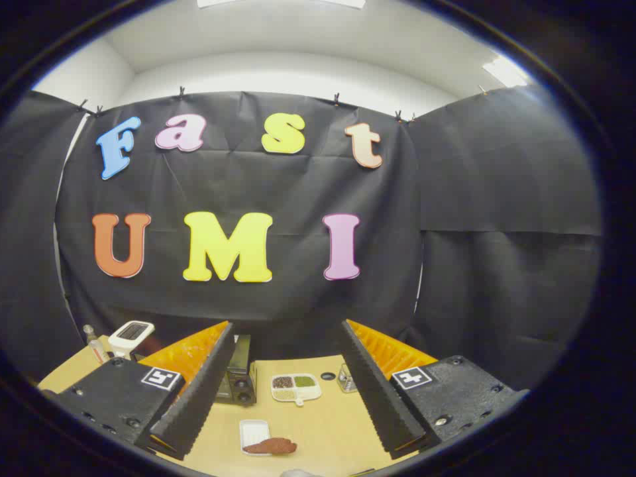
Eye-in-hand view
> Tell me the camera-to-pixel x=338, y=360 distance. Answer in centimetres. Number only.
72.8
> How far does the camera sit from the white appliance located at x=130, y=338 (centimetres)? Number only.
42.2
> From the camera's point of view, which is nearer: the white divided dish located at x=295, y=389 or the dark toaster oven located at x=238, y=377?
dark toaster oven
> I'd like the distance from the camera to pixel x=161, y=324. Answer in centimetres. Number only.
63.7
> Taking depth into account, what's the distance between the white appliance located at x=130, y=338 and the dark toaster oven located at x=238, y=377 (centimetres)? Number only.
44.7
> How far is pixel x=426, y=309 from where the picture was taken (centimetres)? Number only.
93.4
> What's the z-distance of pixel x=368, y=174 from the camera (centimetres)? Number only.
94.6
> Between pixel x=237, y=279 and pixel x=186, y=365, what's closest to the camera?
pixel x=186, y=365
